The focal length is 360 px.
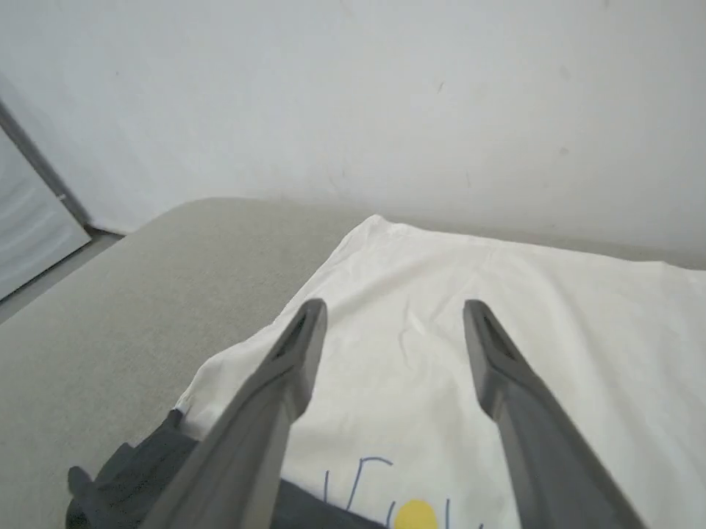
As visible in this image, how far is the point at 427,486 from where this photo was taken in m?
0.197

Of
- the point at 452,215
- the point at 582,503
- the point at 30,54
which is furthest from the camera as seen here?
the point at 30,54

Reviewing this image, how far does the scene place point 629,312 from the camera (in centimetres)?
25.4

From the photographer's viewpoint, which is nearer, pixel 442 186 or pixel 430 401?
pixel 430 401

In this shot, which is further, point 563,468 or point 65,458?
point 65,458

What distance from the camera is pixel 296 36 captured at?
536mm

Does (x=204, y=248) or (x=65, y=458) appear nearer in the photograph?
(x=65, y=458)

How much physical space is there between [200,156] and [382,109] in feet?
1.772

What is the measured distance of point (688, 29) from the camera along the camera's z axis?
11.20 inches

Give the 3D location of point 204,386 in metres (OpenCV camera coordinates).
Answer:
(-0.109, 0.091, 0.282)

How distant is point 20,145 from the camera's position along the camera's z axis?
1468mm

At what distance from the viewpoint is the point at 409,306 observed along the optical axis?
313mm

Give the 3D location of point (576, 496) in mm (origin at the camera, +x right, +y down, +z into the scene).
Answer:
(34, 36, 52)

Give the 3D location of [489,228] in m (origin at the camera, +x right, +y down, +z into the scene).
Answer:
(0.211, -0.057, 0.547)

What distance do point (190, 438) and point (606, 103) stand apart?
49.0 cm

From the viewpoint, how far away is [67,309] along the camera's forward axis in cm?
46.6

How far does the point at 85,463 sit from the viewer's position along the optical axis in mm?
283

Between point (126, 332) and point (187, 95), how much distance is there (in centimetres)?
57.4

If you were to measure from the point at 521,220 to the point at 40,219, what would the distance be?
1.809m

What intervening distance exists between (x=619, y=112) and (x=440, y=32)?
22.2cm

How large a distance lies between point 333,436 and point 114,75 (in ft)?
3.269

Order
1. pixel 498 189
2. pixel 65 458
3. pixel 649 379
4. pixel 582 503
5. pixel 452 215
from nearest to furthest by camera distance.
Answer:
pixel 582 503, pixel 649 379, pixel 65 458, pixel 498 189, pixel 452 215

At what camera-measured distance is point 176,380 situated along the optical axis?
0.314 metres
